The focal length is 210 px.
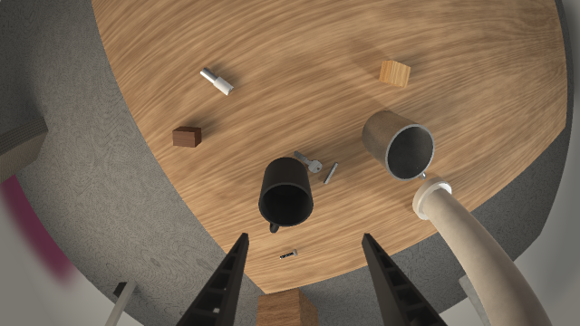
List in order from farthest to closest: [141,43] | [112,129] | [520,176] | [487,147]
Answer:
[520,176], [112,129], [487,147], [141,43]

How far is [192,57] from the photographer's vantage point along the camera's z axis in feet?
0.806

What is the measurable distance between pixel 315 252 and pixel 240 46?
38.7 cm

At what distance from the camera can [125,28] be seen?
212mm

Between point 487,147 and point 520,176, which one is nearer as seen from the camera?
point 487,147

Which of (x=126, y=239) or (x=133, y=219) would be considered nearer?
(x=133, y=219)

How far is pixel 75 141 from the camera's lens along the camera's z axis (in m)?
1.093

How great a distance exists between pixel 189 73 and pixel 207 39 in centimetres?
5.5

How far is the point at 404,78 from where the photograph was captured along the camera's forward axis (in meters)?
0.234

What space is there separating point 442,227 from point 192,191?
0.426 metres

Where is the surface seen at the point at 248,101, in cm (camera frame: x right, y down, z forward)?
(-5.7, -8.4, 27.6)

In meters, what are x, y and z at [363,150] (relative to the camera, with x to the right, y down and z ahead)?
(0.114, -0.019, 0.308)

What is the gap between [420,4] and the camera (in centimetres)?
21.0

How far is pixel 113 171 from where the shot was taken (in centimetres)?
121.1

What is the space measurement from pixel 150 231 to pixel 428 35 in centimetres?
201.3

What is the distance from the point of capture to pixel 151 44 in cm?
23.1

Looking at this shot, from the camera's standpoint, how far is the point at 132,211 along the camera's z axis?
1361mm
